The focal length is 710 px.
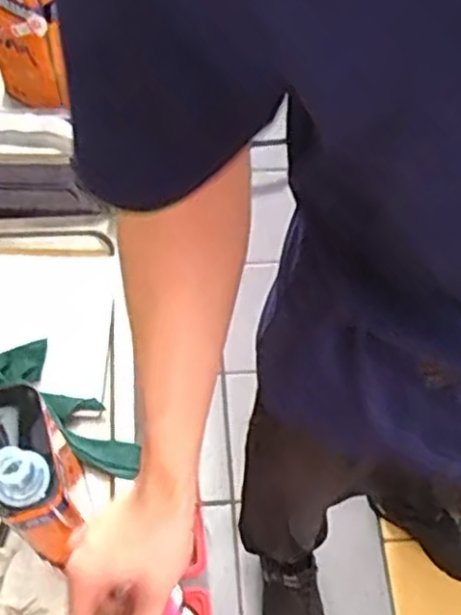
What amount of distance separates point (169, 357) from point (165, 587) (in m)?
0.178

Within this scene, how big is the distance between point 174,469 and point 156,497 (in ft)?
0.082

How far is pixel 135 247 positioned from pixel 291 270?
13.0 centimetres

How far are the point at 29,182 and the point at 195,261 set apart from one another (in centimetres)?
83.3

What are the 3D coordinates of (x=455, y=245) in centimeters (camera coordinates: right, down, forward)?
(10.3, -2.7, 32.8)

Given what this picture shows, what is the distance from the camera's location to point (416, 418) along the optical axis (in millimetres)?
542

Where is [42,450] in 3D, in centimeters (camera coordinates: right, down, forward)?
(-15.7, 12.1, 58.1)

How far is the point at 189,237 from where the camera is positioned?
48.9 centimetres

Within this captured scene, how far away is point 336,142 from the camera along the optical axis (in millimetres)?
305

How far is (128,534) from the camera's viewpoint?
0.522 metres

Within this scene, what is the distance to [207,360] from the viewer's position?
1.721 ft

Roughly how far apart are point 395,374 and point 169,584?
0.765 feet

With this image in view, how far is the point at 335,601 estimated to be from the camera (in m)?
1.324

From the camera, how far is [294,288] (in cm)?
55.4

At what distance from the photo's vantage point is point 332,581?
133.1 centimetres

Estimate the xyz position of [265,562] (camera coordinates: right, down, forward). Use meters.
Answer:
(0.066, 0.483, 1.294)

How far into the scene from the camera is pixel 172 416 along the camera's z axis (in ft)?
1.721
